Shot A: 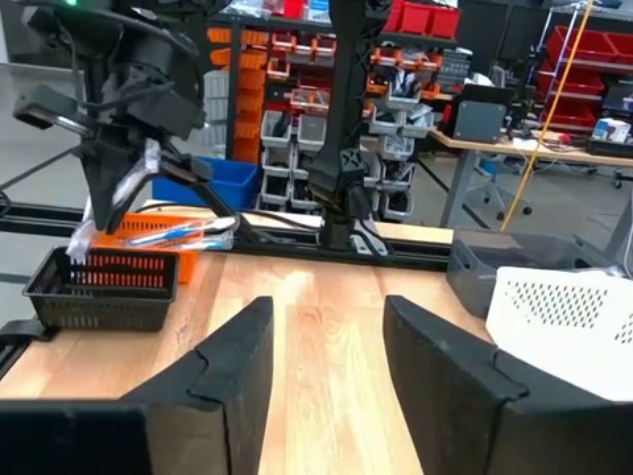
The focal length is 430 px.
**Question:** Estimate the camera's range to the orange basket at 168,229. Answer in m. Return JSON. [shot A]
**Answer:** {"value_m": 0.60}

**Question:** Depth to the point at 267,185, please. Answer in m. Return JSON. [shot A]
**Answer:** {"value_m": 2.39}

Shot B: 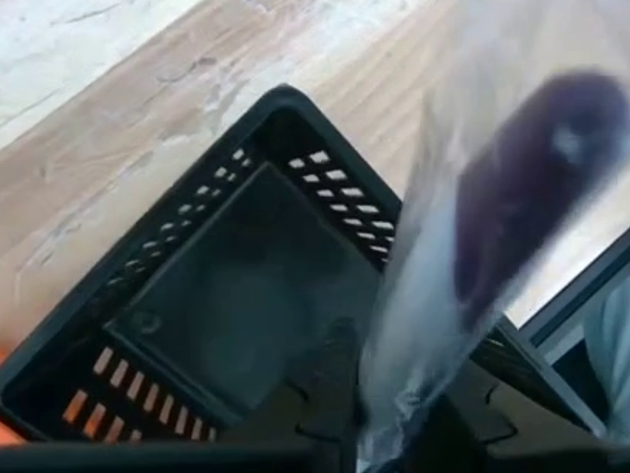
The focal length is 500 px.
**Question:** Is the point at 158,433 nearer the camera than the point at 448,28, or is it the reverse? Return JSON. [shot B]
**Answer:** {"value": "point at 158,433"}

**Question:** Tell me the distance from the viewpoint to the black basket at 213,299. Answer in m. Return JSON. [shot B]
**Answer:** {"value_m": 0.19}

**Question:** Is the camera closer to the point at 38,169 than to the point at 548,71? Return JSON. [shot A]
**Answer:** {"value": true}

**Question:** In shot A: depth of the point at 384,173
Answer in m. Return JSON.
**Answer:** {"value_m": 2.35}

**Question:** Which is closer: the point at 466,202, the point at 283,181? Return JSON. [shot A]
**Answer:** {"value": "point at 283,181"}

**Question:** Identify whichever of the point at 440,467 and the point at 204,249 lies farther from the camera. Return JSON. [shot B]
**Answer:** {"value": "point at 204,249"}

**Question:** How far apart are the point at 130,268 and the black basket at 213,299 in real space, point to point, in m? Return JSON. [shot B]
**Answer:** {"value_m": 0.05}

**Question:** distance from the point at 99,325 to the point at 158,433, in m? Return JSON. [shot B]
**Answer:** {"value_m": 0.04}

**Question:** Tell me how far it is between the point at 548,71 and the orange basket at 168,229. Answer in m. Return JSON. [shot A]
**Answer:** {"value_m": 4.30}

